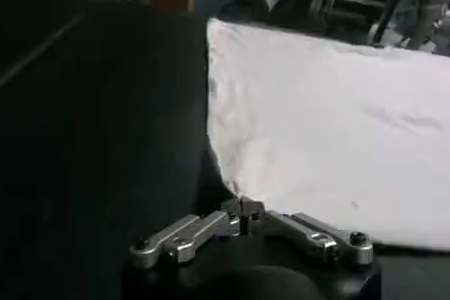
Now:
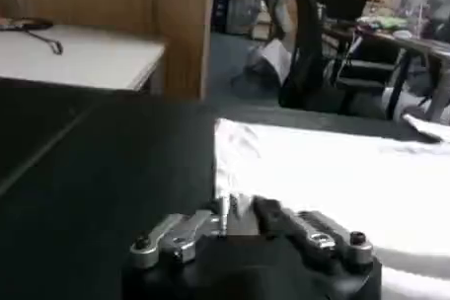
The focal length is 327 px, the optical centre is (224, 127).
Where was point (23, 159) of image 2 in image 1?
[34, 44]
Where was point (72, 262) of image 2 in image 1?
[86, 111]
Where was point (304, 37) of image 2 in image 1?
out of view
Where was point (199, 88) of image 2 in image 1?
[187, 7]
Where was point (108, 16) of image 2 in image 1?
out of view
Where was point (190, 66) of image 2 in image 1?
out of view
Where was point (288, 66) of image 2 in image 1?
out of view
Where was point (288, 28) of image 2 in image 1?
out of view
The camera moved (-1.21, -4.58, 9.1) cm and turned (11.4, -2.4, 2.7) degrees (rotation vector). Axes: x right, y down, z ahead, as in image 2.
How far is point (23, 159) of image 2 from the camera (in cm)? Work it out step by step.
In image 1: (34, 44)
Lens distortion: small
Corrected for the turn = (34, 44) rotated by (-11.4, 2.4, -2.7) degrees = (55, 120)
Shift in y = 120 − 159 = -39 px
Pixels from centre = 120 − 127 = -7 px
Depth = (focal length × move down − pixels from centre × move ahead) / shift = (327 × (-4.58) − (-7) × 9.1) / (-39) = (-1497.66 − (-63.7)) / (-39) = -1433.96 / (-39) = 36.8 cm
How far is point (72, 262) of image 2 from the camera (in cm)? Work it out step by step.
In image 1: (86, 111)
Lens distortion: small
Corrected for the turn = (86, 111) rotated by (-11.4, 2.4, -2.7) degrees = (101, 182)
Shift in y = 182 − 262 = -80 px
Pixels from centre = 182 − 127 = 55 px
Depth = (focal length × move down − pixels from centre × move ahead) / shift = (327 × (-4.58) − 55 × 9.1) / (-80) = (-1497.66 − 500.5) / (-80) = -1998.16 / (-80) = 25.0 cm
